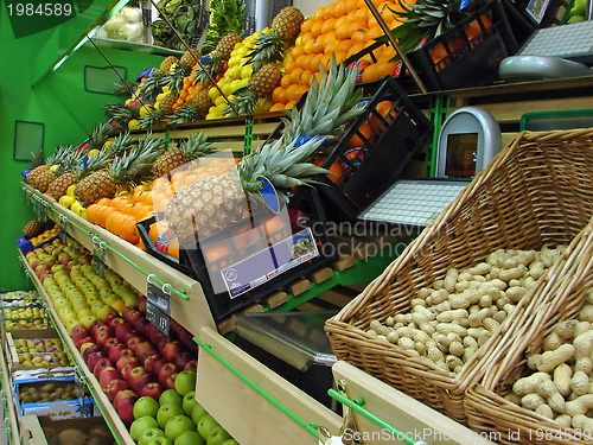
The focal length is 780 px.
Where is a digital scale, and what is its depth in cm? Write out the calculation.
Location: (451, 175)
Endpoints: (387, 222), (493, 119)
Size in the image = sqrt((493 - 387)**2 + (222 - 119)**2) = 148 px
True size ~ 37.3 cm
Distance = focal length * true size / size in the image = 780 * 37.3 / 148 = 196.6 cm
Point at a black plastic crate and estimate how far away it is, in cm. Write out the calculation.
Location: (261, 253)
Endpoints: (202, 286), (325, 217)
Size in the image = sqrt((325 - 202)**2 + (286 - 217)**2) = 141 px
True size ~ 34.9 cm
Distance = focal length * true size / size in the image = 780 * 34.9 / 141 = 193.1 cm
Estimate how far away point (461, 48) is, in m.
2.087
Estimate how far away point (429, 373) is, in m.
1.352
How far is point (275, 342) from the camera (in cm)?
175.7
